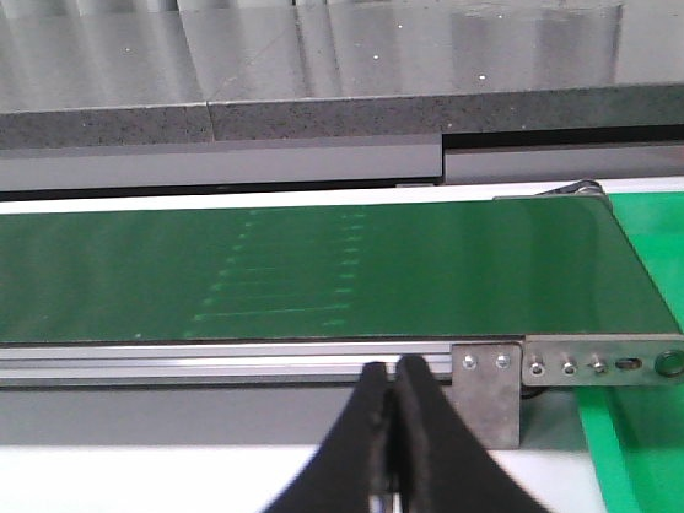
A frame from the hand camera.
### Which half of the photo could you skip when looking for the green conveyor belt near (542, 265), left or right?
Left.

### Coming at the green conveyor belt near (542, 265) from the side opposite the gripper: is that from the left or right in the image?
Right.

